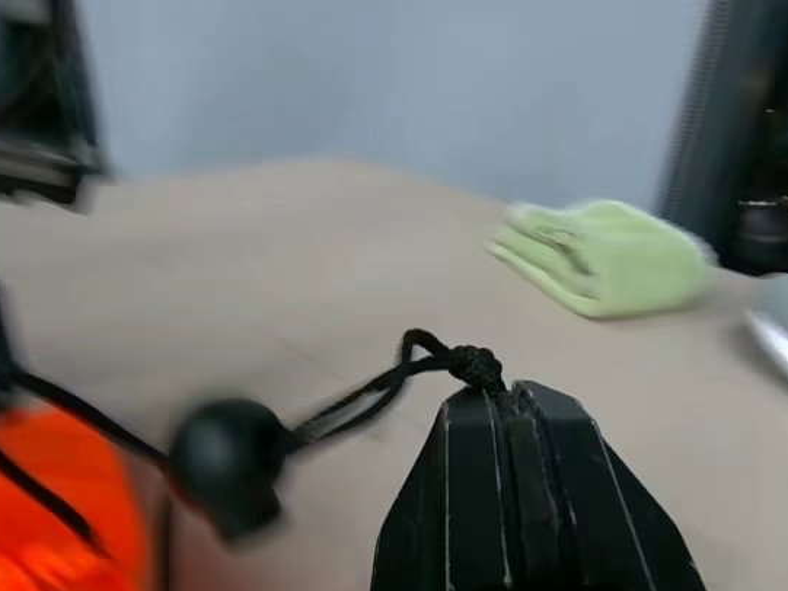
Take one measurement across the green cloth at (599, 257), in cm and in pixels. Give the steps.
Real span ≈ 16.4 cm
Opposite edges: (509, 215), (693, 301)
Span in pixels = √((693 − 509)² + (301 − 215)²) = 203 px
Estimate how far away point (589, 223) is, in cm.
47.7
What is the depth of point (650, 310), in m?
0.406
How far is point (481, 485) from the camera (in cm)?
6.6
